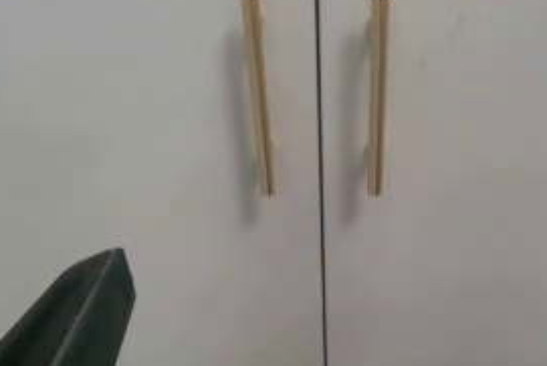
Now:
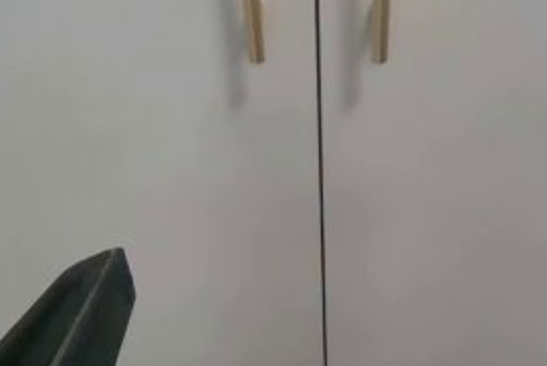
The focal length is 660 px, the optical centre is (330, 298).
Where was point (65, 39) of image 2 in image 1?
[99, 169]
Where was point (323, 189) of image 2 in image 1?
[325, 285]
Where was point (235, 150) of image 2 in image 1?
[246, 255]
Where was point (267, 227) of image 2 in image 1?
[275, 315]
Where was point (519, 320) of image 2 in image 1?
out of view
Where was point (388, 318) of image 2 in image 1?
out of view
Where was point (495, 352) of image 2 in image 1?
out of view
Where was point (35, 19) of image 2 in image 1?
[73, 154]
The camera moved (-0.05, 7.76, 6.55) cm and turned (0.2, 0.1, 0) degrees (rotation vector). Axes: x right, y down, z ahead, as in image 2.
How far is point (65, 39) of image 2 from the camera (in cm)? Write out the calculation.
Match in image 1: (99, 169)
Lens distortion: small
Without the rotation = (99, 169) rotated by (-0.2, -0.1, 0) degrees = (98, 171)
Shift in y = 171 - 39 = 132 px
Pixels from centre = 171 - 298 = -127 px
Depth = (focal length * move down - pixels from centre * move ahead) / shift = (660 * 7.76 - (-127) * 6.55) / 132 = (5121.6 - (-831.85)) / 132 = 5953.45 / 132 = 45.1 cm
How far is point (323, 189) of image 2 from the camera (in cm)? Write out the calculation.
Match in image 1: (325, 285)
Lens distortion: small
Without the rotation = (325, 285) rotated by (-0.2, -0.1, 0) degrees = (324, 287)
Shift in y = 287 - 189 = 98 px
Pixels from centre = 287 - 298 = -11 px
Depth = (focal length * move down - pixels from centre * move ahead) / shift = (660 * 7.76 - (-11) * 6.55) / 98 = (5121.6 - (-72.05)) / 98 = 5193.65 / 98 = 53.0 cm
